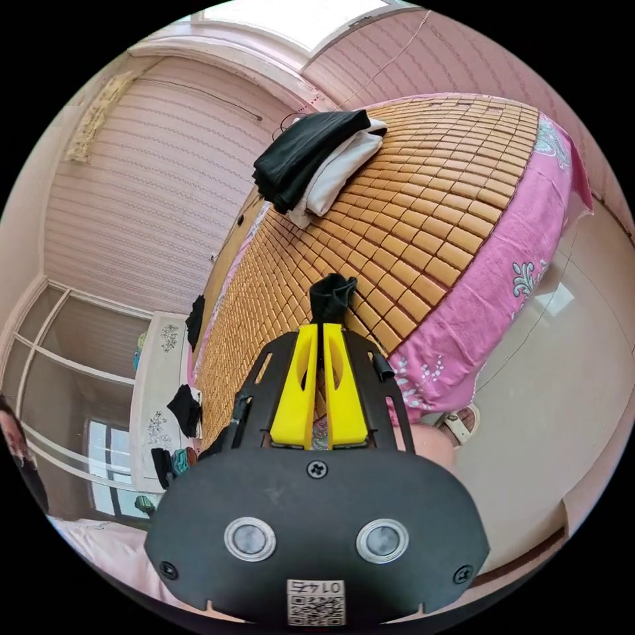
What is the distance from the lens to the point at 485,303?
0.149 metres

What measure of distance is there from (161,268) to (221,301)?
4.306 feet

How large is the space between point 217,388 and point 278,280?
0.573 metres

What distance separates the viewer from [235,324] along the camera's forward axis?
0.681m

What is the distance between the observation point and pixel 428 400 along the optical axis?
190 millimetres

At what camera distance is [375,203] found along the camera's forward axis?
0.891 ft

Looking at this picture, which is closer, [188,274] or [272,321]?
[272,321]

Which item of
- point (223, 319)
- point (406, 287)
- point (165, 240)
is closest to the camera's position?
point (406, 287)

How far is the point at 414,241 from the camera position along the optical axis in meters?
0.210

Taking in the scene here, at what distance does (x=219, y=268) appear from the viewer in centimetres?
138.6

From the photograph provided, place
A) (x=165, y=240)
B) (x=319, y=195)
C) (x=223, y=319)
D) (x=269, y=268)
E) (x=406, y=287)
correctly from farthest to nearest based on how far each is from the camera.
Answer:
1. (x=165, y=240)
2. (x=223, y=319)
3. (x=269, y=268)
4. (x=319, y=195)
5. (x=406, y=287)

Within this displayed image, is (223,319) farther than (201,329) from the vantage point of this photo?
No

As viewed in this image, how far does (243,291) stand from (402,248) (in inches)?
24.65

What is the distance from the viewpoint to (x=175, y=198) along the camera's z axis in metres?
1.175

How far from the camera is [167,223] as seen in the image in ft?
4.210

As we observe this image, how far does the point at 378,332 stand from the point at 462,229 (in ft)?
0.548

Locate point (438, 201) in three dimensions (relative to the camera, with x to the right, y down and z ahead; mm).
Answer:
(163, -166, 188)

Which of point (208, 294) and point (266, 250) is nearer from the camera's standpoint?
point (266, 250)

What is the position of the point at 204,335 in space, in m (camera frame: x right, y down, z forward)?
(-0.865, 0.077, 1.258)

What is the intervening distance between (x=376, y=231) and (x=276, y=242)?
1.275ft

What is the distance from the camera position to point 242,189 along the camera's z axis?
4.628 feet

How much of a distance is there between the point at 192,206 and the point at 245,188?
53.7 centimetres

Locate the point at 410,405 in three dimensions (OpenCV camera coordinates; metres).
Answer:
(0.112, 0.098, 0.200)
